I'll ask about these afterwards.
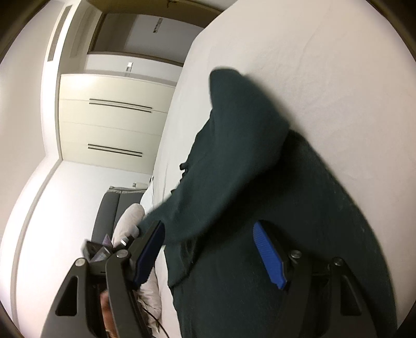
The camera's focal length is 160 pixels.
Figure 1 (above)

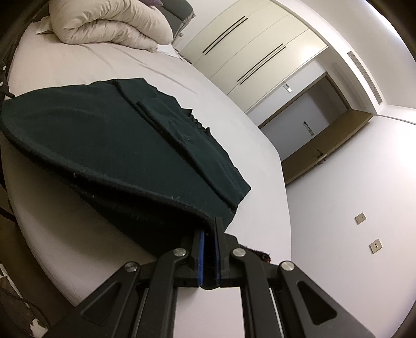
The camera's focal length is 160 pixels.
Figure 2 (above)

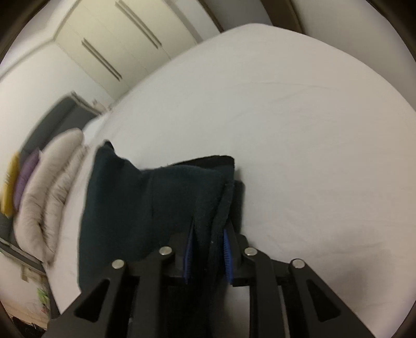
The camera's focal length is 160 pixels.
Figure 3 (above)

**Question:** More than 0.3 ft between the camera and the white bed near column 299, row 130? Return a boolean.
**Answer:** True

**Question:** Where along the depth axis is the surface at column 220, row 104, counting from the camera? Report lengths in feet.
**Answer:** 0.8

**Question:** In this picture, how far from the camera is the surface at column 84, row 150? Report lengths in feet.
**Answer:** 2.7

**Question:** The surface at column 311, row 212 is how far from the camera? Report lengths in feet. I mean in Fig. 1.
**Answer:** 0.3

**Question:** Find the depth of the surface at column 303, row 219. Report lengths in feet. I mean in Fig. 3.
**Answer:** 0.3

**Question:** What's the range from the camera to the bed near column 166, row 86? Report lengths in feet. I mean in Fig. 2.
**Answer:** 1.8

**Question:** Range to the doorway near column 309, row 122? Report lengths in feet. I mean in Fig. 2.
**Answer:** 9.0

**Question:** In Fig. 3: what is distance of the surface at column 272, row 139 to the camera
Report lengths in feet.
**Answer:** 0.5

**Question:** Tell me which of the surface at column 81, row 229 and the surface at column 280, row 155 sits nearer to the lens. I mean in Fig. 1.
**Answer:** surface at column 280, row 155

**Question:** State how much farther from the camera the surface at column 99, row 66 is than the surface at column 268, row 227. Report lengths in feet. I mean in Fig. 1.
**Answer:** 4.7

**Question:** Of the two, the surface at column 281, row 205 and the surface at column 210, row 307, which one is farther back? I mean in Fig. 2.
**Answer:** surface at column 281, row 205

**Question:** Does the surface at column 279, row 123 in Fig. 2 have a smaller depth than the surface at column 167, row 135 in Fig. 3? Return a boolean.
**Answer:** False

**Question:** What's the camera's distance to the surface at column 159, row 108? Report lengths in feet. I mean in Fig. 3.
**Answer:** 1.3

